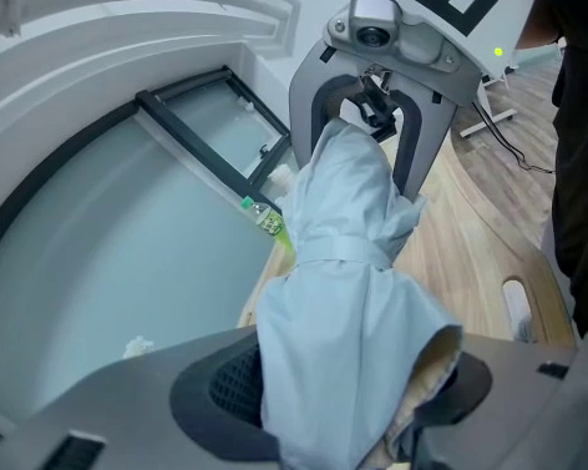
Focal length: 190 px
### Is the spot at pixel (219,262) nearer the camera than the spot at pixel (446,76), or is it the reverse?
spot at pixel (446,76)

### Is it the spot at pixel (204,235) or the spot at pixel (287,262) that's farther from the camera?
spot at pixel (204,235)

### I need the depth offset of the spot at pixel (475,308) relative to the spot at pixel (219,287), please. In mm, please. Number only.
-788

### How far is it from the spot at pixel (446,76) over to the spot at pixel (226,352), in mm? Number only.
184

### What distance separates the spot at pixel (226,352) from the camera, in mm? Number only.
69

